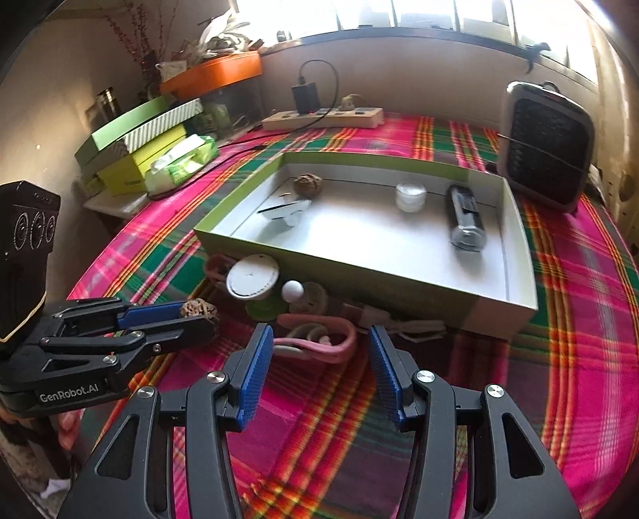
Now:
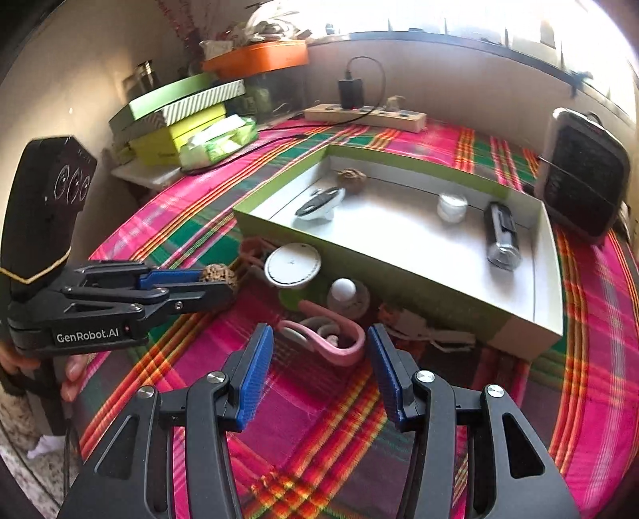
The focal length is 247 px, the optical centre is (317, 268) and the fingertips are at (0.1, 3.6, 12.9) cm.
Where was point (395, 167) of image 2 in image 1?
[352, 166]
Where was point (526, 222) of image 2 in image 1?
[491, 201]
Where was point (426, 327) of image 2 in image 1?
[391, 320]
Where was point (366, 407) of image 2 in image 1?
[342, 407]
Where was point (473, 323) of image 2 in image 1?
[440, 310]
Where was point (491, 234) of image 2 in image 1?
[453, 218]
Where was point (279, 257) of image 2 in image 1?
[239, 270]
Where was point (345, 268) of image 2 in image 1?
[303, 273]
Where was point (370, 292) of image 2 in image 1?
[328, 293]
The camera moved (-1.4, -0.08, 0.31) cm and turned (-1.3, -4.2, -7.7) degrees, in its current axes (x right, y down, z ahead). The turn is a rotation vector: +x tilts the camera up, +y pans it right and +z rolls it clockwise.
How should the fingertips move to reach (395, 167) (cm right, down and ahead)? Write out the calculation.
Same point in image 1: (352, 166)
Lens distortion: too large to triangulate
Estimated depth ≈ 23.0 cm
Right of the camera ≈ 8.0 cm
Down from the camera ≈ -10.3 cm
From the fingertips = (right, down, depth) − fingertips = (8.0, -10.3, 23.0) − (0.1, 3.6, 12.9) = (7.9, -13.9, 10.1) cm
Would closing now pinch that exact spot? no
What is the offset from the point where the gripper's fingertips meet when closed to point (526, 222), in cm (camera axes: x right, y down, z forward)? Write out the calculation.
Same point in image 1: (491, 201)
Lens distortion: too large to triangulate
Estimated depth ≈ 17.1 cm
Right of the camera ≈ 20.2 cm
Down from the camera ≈ -4.4 cm
From the fingertips = (right, down, depth) − fingertips = (20.2, -4.4, 17.1) − (0.1, 3.6, 12.9) = (20.1, -8.0, 4.2) cm
Would closing now pinch that exact spot? no
